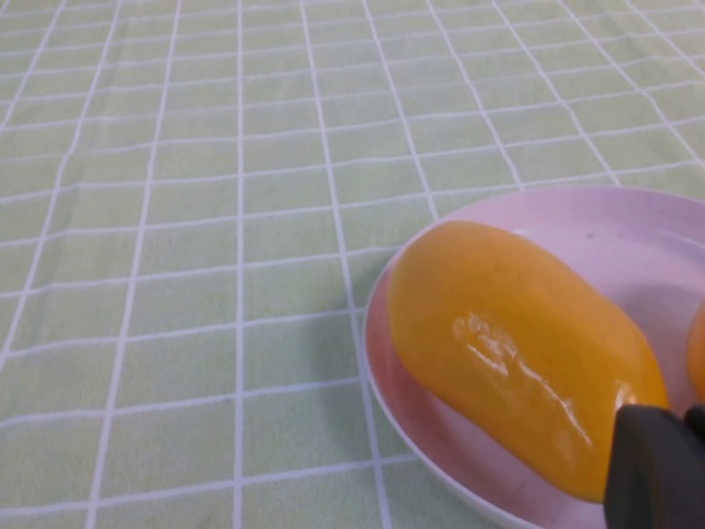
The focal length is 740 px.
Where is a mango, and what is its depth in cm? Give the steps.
Position in the image: (498, 327)
Edge pixels: (468, 419), (578, 275)
Apparent span = sqrt((578 - 468)^2 + (419 - 275)^2) = 181 px
Physical span: about 6.2 cm
Distance from the camera = focal length * physical span / apparent span = 740 * 6.2 / 181 = 25.3 cm
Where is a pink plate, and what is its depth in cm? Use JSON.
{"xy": [645, 245], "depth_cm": 33.6}
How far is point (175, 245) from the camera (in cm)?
36.0
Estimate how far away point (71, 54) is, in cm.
52.9
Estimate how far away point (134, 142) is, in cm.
43.4
